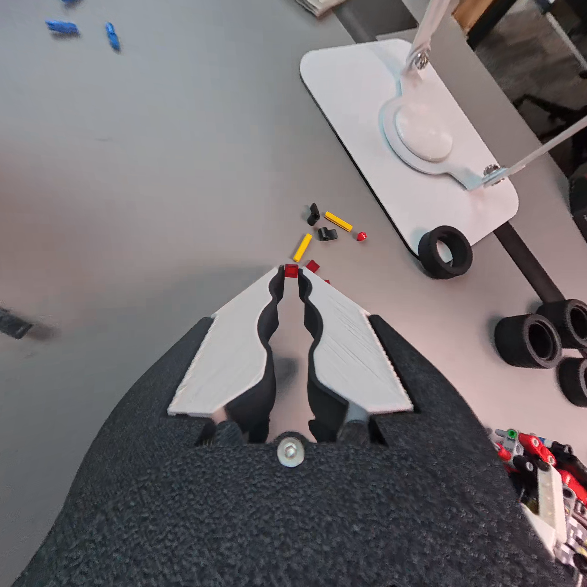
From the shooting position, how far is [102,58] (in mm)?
170

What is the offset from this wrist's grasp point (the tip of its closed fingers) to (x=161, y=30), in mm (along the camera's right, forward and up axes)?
(-101, 36, 187)

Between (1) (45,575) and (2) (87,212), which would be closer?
(1) (45,575)

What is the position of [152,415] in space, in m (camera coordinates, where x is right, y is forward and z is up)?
(-0.036, 0.062, -0.031)

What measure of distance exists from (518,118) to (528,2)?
11.539 feet

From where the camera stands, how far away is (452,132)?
252mm

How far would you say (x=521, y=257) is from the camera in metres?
0.24

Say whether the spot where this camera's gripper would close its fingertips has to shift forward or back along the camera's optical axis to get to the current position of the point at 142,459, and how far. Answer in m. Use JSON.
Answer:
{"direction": "back", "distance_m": 0.099}

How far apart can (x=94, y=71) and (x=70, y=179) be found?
0.276ft

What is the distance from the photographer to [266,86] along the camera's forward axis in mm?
205

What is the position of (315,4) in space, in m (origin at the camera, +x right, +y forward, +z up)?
(0.021, 0.232, 0.272)

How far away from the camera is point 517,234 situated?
0.25m

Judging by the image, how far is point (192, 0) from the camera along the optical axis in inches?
8.04

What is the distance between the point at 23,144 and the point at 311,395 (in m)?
0.21

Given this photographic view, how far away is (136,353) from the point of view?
0.14 metres

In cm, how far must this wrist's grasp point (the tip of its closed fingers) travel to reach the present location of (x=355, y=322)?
6.9

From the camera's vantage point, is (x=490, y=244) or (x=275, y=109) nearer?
(x=275, y=109)

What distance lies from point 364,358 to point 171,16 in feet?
0.96

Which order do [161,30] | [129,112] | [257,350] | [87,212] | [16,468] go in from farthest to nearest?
[161,30] > [129,112] > [87,212] > [16,468] > [257,350]

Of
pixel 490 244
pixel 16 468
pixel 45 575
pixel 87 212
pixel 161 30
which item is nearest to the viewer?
pixel 45 575

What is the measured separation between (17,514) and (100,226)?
142mm

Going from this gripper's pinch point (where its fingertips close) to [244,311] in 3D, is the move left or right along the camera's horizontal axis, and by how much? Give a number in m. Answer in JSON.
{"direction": "left", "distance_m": 0.020}

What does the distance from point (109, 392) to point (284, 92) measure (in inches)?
9.94

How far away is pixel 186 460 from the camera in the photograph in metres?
0.05

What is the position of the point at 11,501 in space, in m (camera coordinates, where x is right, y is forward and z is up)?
(-0.124, 0.109, -0.092)

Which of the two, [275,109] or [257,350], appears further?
[275,109]

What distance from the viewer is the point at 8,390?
0.12 m
